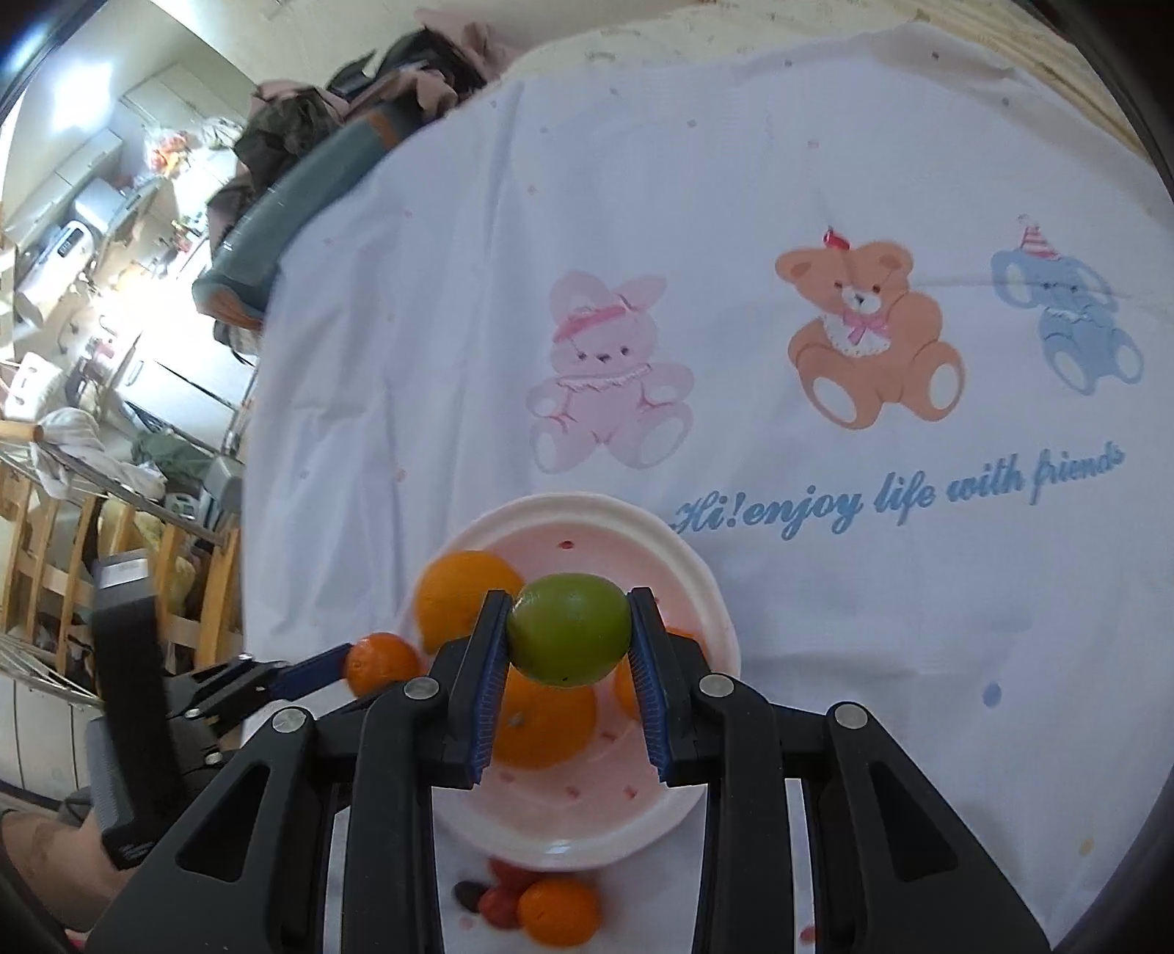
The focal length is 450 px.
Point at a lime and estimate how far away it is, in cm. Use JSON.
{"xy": [569, 639], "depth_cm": 9.9}
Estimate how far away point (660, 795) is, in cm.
16.1
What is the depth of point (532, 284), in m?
0.328
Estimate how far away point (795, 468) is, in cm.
19.7
